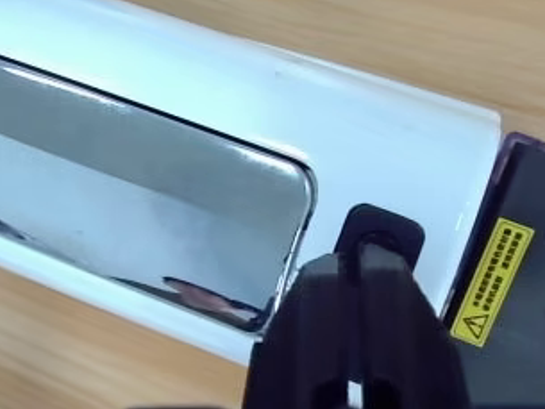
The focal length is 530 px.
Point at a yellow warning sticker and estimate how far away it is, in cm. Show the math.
Position in the image: (492, 283)
Edges: (465, 342), (517, 222)
Span in the image = sqrt((517 - 465)^2 + (342 - 222)^2) = 131 px
True span: about 4.5 cm
Depth = focal length * true span / span in the image = 530 * 4.5 / 131 = 18.2 cm
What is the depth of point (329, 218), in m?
0.134
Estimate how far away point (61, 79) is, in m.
0.145
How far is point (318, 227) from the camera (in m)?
0.135
